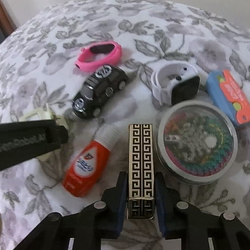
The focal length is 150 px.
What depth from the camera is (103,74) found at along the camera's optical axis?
159 mm

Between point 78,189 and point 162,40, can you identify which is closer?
point 78,189

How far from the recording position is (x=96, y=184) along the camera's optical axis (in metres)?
0.137

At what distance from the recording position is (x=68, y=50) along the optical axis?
240 mm

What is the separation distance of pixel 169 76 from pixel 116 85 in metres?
0.067

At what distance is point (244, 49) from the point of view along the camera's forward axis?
186 mm

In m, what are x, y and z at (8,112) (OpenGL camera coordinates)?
(-0.197, 0.024, -0.204)

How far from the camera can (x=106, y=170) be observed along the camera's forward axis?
0.142 m

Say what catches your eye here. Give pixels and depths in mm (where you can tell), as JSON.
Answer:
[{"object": "orange bottle", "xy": [86, 162], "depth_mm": 128}, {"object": "white watch", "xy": [174, 83], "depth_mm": 134}, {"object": "pink band", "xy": [99, 56]}, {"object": "round tin", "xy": [196, 143], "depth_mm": 110}, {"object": "floral blanket", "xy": [186, 34], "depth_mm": 214}, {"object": "black toy car", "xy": [100, 91], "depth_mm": 158}]

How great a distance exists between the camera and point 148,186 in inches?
4.14

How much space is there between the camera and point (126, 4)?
0.999 feet

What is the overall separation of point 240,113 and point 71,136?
18.1 cm

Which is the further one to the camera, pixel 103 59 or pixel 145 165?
pixel 103 59

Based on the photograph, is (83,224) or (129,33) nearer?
(83,224)

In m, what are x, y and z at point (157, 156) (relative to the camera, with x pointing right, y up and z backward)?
(0.029, -0.029, -0.135)

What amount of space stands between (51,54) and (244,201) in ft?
1.182

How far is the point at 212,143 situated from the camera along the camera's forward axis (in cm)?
10.6

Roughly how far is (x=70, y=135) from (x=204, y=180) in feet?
0.458
